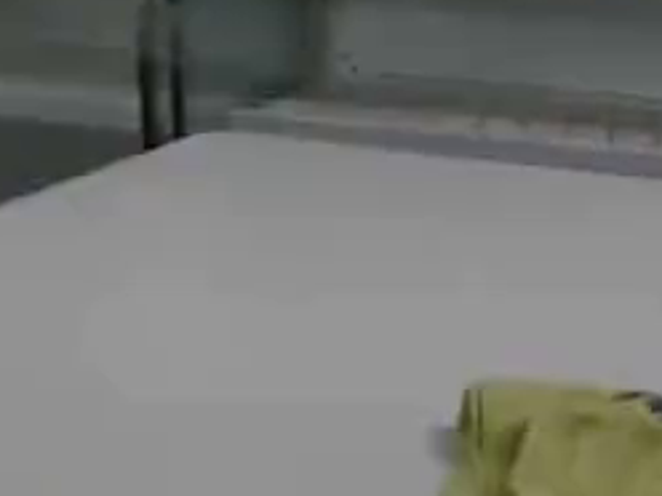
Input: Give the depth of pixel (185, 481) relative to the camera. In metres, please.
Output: 0.256 m.
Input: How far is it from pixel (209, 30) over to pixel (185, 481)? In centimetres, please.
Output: 92.9 cm.
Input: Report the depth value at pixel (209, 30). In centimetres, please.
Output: 112.0 cm.
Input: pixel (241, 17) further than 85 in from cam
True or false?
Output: False.
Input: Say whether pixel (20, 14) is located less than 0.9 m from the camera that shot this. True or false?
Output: False.
